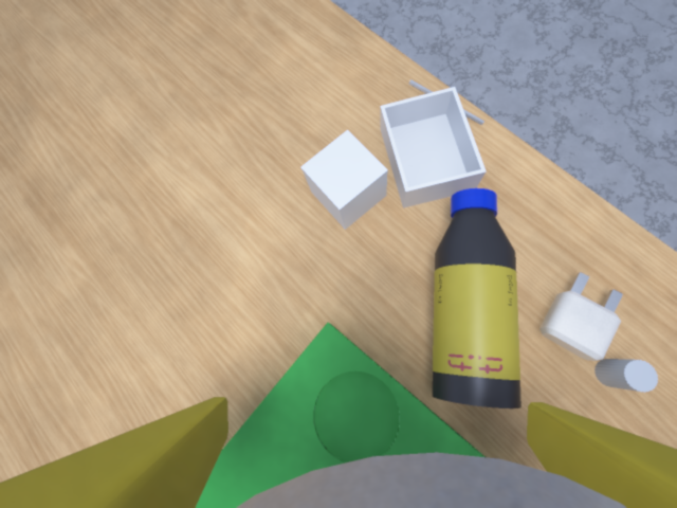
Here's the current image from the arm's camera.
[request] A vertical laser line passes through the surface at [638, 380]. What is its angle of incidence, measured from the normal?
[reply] Around 0°.
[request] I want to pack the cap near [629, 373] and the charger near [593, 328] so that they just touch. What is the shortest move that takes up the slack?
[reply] Around 0.2 in.
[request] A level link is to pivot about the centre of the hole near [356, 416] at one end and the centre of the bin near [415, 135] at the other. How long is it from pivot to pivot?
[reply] Around 7.7 in.
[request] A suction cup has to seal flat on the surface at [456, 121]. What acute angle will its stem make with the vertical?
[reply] Around 90°.
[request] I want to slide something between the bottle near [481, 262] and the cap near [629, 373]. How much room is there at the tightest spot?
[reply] Around 2.2 in.
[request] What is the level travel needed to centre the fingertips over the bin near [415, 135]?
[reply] Around 6.9 in.
